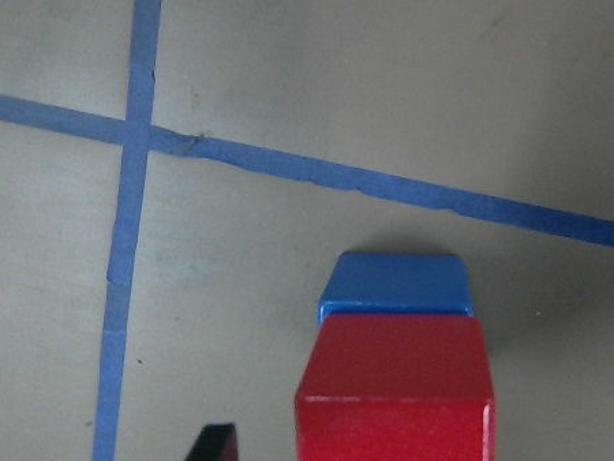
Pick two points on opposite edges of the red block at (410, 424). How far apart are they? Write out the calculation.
Physical size ≈ 4.9 cm
Edges: (296, 424), (493, 424)
Size in pixels = 493 - 296 = 197 px
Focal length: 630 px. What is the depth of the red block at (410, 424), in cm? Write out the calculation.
Depth = focal length · physical size / size in pixels = 630 · 4.9 / 197 = 15.7 cm
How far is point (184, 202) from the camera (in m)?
0.247
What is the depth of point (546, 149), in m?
0.233
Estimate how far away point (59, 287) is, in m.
0.260
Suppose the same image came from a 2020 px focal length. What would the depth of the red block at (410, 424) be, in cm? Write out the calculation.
Depth = focal length · physical size / size in pixels = 2020 · 4.9 / 197 = 50.2 cm
